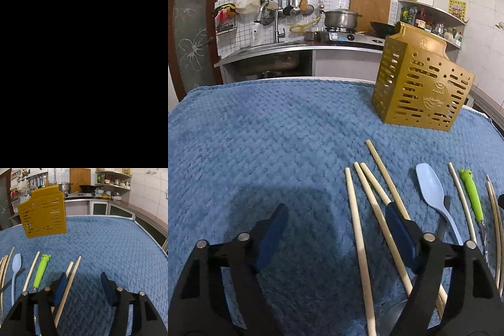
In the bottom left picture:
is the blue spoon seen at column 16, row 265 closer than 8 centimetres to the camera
No.
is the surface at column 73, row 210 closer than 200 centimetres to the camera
Yes.
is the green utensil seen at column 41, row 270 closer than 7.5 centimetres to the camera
No.
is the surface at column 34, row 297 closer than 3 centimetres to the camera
No.
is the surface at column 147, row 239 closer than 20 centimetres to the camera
No.
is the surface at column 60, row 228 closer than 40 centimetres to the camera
Yes.
